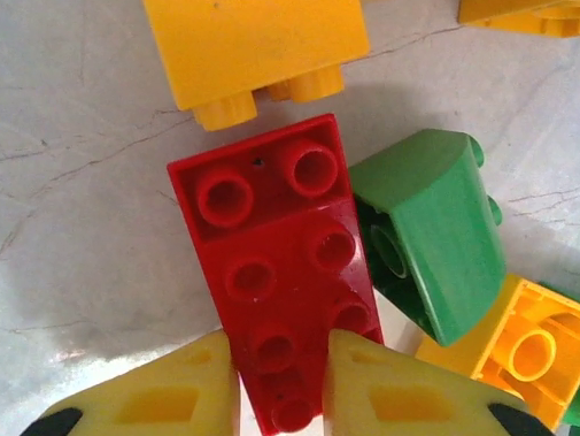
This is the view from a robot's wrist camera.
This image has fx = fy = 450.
lateral and vertical end effector move to the red lego @ 267,234	0.00 meters left, 0.03 meters up
left or right from the jaws to the green lego @ 433,234	right
